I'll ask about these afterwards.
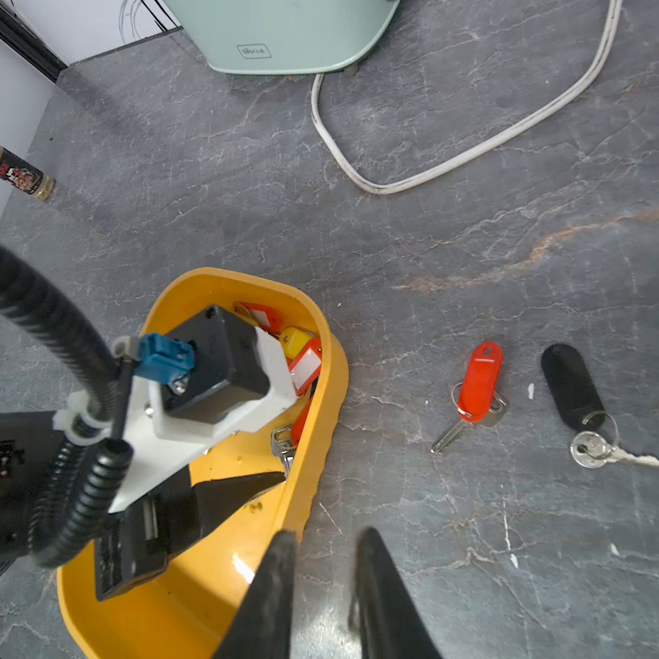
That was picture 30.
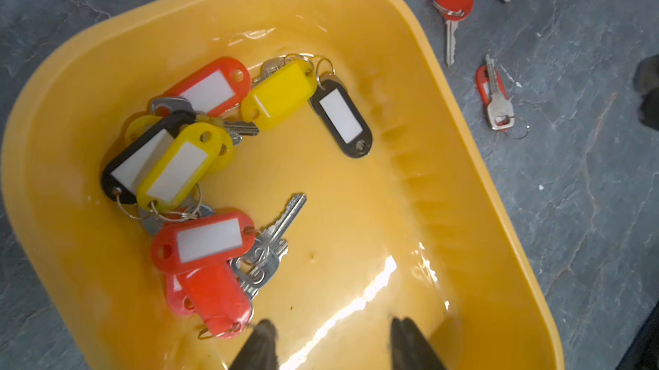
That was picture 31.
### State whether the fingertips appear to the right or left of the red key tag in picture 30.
left

